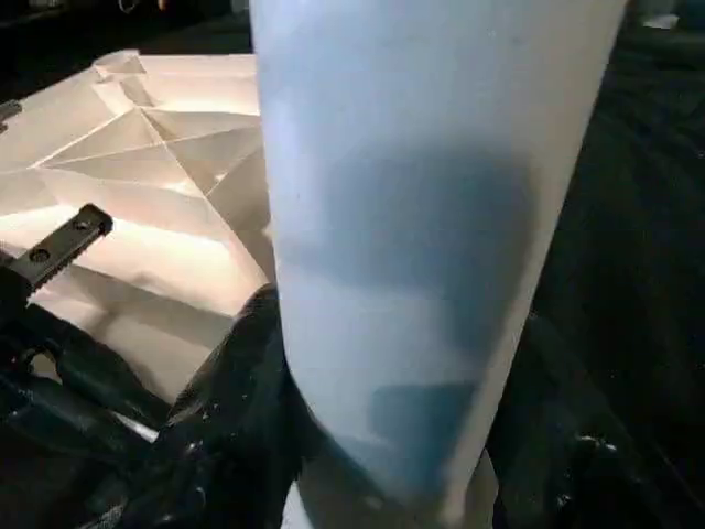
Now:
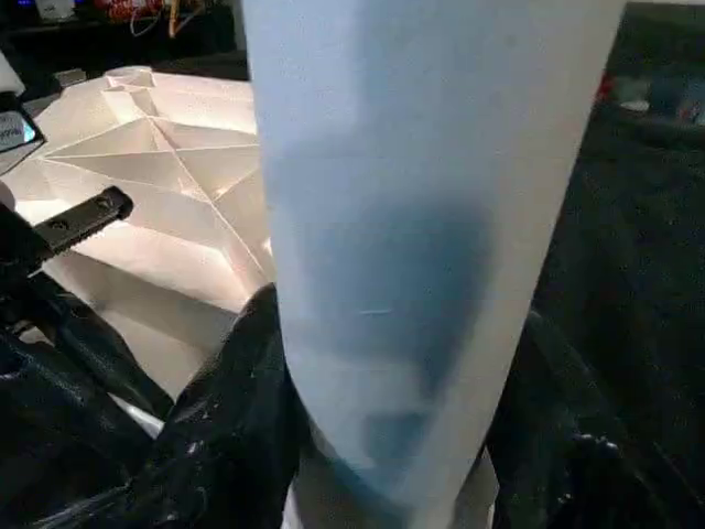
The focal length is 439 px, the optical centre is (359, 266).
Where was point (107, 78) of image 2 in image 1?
[94, 69]
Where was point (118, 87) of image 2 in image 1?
[106, 77]
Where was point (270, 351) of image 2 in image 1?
on the gripper
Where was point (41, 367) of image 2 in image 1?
[43, 402]
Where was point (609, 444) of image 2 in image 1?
on the gripper
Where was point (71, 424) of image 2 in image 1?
[83, 451]
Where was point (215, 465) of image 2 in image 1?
on the gripper
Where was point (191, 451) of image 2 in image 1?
on the gripper
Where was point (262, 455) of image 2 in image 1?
on the gripper
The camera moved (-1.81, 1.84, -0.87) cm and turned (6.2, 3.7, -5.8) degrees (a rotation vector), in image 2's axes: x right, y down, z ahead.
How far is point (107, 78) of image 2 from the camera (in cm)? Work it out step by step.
In image 1: (94, 69)
Lens distortion: small
Without the rotation = (94, 69) rotated by (-6.2, -3.7, 5.8) degrees = (86, 91)
Disparity in x = 86 - 107 = -21 px
Pixels from centre = 86 - 359 = -273 px
Depth = (focal length · move right - pixels from centre · move ahead) / disparity = (439 · (-1.81) - (-273) · (-0.87)) / (-21) = (-794.59 - 237.51) / (-21) = -1032.1 / (-21) = 49.1 cm
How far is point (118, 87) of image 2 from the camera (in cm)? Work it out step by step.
In image 1: (106, 77)
Lens distortion: small
Without the rotation = (106, 77) rotated by (-6.2, -3.7, 5.8) degrees = (97, 100)
Disparity in x = 97 - 118 = -21 px
Pixels from centre = 97 - 359 = -262 px
Depth = (focal length · move right - pixels from centre · move ahead) / disparity = (439 · (-1.81) - (-262) · (-0.87)) / (-21) = (-794.59 - 227.94) / (-21) = -1022.53 / (-21) = 48.7 cm
